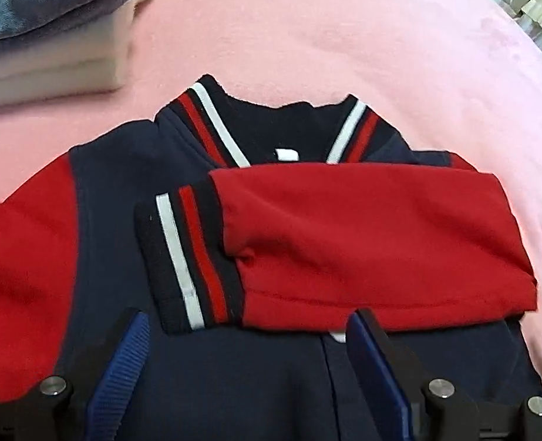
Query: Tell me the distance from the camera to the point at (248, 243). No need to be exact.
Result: 17cm
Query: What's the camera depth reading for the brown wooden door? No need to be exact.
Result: I don't see a brown wooden door.
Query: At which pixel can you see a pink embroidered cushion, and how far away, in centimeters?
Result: I can't answer that: there isn't a pink embroidered cushion in the photo.
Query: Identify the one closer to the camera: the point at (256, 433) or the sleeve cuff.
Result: the point at (256, 433)
